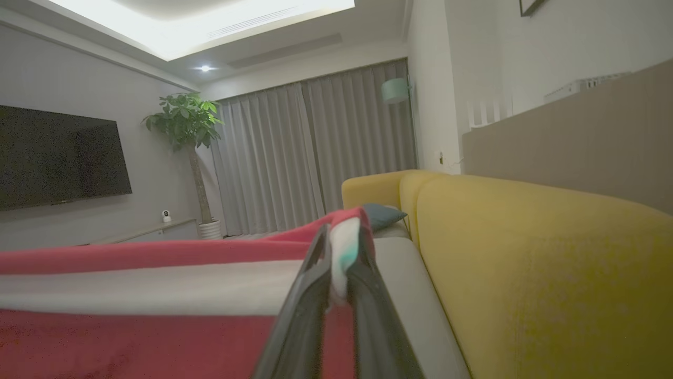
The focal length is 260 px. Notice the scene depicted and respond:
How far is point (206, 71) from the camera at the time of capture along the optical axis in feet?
11.668

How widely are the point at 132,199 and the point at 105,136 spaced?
648 mm

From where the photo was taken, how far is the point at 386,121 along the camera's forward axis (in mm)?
3527

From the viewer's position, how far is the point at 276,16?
273.8 cm

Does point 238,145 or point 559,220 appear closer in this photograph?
point 559,220

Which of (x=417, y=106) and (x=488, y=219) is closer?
(x=488, y=219)

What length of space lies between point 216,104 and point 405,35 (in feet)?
8.960

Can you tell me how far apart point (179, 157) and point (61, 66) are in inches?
54.58

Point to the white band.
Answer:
[158, 286]

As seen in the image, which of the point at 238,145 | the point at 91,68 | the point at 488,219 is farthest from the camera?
the point at 238,145

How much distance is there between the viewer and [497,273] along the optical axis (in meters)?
0.427

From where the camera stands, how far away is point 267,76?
143.76 inches

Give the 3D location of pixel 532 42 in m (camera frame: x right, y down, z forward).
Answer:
(0.915, -0.789, 1.170)

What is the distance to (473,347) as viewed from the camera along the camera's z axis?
0.544 meters

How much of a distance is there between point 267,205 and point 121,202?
181.3 centimetres

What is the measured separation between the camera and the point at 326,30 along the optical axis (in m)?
3.034

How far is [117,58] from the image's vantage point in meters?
2.582

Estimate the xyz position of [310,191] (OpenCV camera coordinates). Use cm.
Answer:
(-38.3, -28.5, 382.3)
